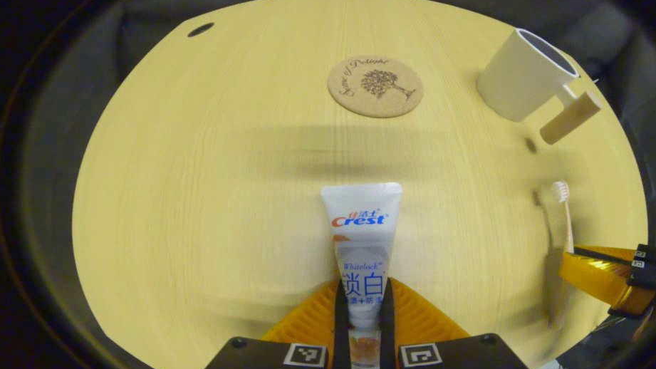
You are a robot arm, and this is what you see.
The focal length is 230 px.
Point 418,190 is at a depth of eighteen centimetres.
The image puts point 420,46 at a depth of twenty-five centimetres.
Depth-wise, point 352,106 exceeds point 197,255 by four centimetres.
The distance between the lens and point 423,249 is sixteen centimetres.
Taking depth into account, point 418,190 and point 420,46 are twenty-five centimetres apart.
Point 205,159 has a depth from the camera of twenty centimetres.
